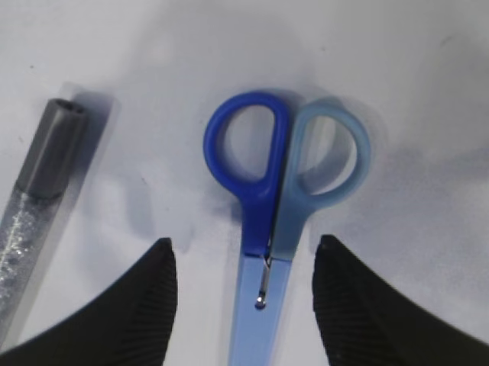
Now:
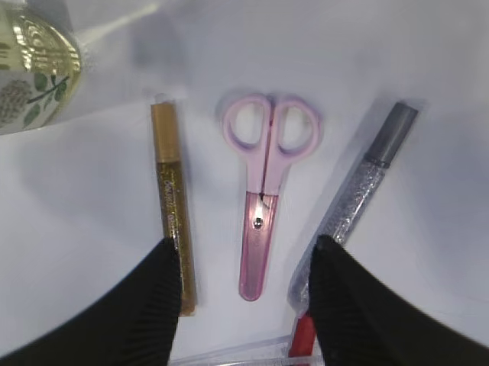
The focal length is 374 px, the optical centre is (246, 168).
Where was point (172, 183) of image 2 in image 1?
out of view
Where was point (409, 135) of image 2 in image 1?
[97, 150]
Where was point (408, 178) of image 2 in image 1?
[104, 216]
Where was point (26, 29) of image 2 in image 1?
out of view
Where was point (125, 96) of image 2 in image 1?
out of view
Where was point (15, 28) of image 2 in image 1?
out of view
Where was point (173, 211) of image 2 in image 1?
out of view
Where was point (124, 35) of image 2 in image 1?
out of view
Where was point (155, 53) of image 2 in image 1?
out of view
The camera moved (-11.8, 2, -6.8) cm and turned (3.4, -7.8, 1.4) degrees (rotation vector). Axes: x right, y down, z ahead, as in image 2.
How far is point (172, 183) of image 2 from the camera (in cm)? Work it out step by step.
Same point in image 1: out of view, so can't triangulate
Depth by eye ≈ 21.3 cm
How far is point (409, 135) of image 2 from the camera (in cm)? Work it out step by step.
Same point in image 1: (97, 150)
Lens distortion: small
Corrected for the turn = (97, 150) rotated by (-3.4, 7.8, -1.4) degrees = (153, 175)
Disparity in x = 153 - 409 = -256 px
Pixels from centre = 153 - 246 = -93 px
Depth = (focal length × move right - pixels from centre × move ahead) / disparity = (374 × (-11.8) - (-93) × (-6.8)) / (-256) = (-4413.2 - 632.4) / (-256) = -5045.6 / (-256) = 19.7 cm
